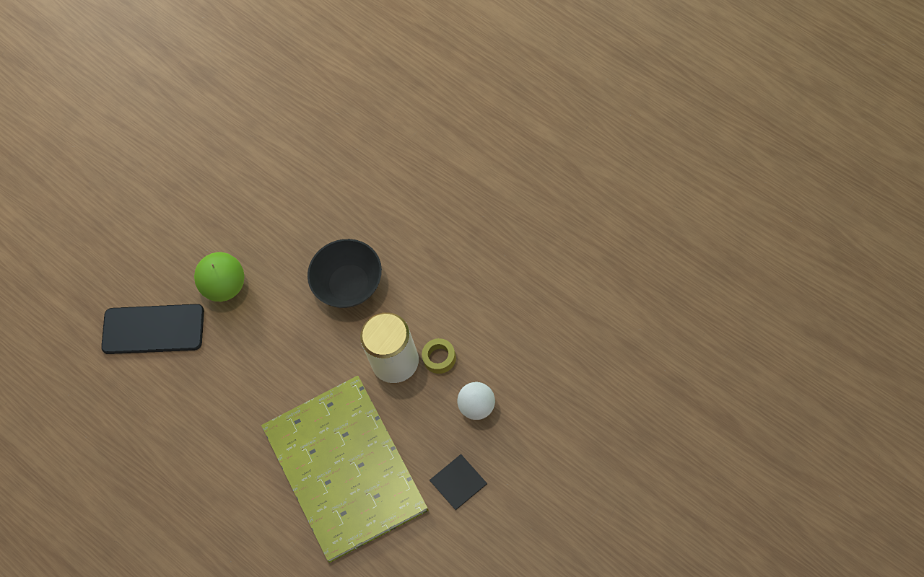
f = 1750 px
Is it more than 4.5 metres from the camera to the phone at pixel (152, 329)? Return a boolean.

false

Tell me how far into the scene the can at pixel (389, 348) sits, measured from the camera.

The camera is 2.59 metres from the can at pixel (389, 348).

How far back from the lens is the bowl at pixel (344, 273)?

The bowl at pixel (344, 273) sits about 2.77 metres away.

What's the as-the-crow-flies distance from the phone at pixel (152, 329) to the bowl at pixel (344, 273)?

I'd say 0.32 metres.

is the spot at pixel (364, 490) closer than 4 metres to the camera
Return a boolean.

true

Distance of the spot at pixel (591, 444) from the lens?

Roughly 2.61 metres from the viewpoint.

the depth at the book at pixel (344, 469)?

It's roughly 2.63 metres from the lens.

